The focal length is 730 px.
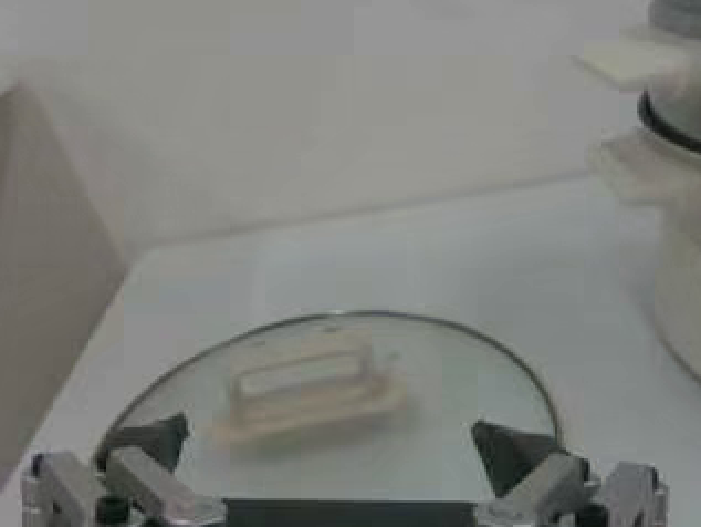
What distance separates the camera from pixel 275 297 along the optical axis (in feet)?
2.005

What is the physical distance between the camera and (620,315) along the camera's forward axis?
0.509m

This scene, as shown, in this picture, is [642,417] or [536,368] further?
[536,368]

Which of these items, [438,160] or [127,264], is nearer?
[438,160]

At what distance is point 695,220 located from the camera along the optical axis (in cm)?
38.4

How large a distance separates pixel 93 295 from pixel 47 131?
186mm

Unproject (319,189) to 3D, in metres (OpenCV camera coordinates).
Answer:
(-0.033, -0.075, 0.735)

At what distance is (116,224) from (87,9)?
0.216 m

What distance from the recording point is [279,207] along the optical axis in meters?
0.743

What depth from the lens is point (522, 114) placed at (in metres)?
0.703

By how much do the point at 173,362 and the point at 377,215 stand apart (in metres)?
0.266

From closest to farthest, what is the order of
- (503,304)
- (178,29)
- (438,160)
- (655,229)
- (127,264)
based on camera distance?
(503,304) → (655,229) → (178,29) → (438,160) → (127,264)

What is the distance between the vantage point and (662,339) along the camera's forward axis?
1.569 ft

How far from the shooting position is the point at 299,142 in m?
0.716

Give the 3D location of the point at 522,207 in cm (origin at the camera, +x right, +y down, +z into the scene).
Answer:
(15.7, -5.2, 68.1)

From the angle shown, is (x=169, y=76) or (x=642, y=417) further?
(x=169, y=76)

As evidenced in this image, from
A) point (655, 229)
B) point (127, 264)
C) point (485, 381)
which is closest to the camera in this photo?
point (485, 381)

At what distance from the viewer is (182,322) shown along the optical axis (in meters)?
0.602

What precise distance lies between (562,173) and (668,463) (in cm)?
39.1

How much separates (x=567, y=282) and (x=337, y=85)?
28.7 centimetres

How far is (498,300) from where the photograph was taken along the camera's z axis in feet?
1.810

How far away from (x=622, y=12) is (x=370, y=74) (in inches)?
9.13

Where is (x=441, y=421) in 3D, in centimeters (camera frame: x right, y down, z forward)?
(5.4, 9.5, 44.3)
